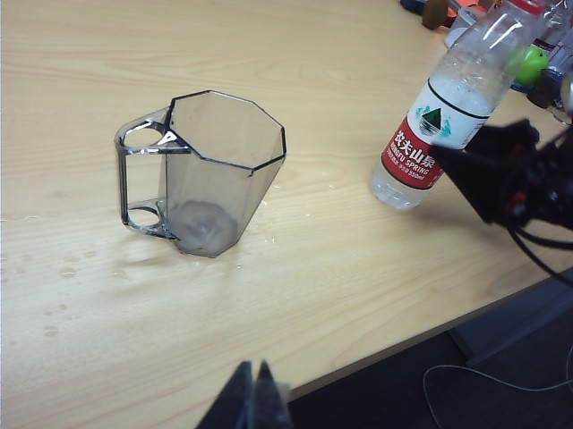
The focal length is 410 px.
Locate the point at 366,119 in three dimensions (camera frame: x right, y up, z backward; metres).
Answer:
(0.099, 0.132, -0.555)

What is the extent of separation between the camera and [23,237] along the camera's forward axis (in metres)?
0.273

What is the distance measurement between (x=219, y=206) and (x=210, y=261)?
0.209 feet

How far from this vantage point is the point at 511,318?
1.152 metres

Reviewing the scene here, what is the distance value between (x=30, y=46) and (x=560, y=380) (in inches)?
71.08

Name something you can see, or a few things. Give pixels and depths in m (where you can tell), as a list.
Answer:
- cable [491,379]
- green ball [534,64]: 0.874 m

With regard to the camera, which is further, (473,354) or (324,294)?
(473,354)

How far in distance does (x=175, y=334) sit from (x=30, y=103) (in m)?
0.252

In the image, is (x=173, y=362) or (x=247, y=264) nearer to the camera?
(x=173, y=362)

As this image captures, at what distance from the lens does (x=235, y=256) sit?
0.322 m

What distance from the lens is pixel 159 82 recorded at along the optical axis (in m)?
0.444

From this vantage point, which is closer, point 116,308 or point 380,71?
point 116,308

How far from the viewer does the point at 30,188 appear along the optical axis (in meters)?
0.300

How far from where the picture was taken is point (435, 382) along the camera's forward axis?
129.3 cm

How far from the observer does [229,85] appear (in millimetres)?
490

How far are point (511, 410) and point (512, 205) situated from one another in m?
1.258

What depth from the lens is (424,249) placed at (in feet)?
1.337

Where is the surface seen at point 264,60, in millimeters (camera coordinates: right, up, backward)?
(-41, 216, -566)
